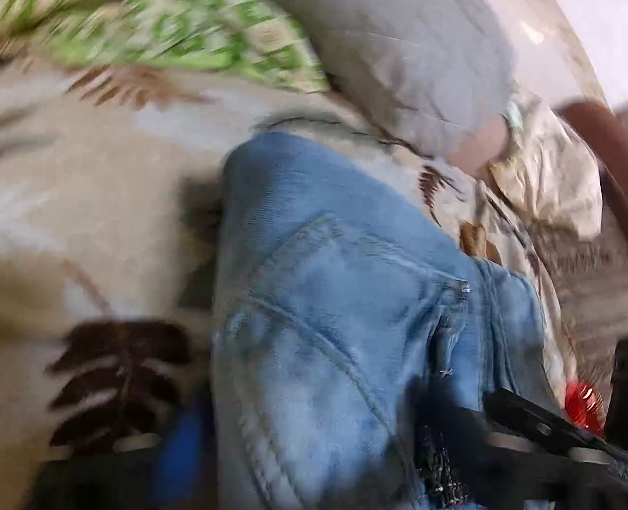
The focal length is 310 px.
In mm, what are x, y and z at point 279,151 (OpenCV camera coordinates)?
(-15, -47, 134)

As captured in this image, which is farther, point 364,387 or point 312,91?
point 312,91

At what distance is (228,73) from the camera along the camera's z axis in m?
0.283

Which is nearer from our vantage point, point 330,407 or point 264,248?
point 330,407

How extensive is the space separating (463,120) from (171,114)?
36.6cm

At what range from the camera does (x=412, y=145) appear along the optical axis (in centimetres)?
38.6

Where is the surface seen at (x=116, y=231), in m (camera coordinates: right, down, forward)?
(-0.095, -0.014, 0.130)

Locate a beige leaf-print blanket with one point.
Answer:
(42,233)

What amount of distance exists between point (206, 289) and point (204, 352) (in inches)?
1.24

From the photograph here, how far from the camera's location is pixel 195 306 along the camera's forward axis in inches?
5.27

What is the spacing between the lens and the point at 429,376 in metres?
0.105

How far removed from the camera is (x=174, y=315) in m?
0.126

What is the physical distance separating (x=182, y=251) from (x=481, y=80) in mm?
480

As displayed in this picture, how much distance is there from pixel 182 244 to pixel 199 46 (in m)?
0.241

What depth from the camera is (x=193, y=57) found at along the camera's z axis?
25.1cm

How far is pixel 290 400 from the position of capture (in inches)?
3.10

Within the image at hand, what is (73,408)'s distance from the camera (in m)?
0.078

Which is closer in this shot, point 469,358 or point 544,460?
point 544,460
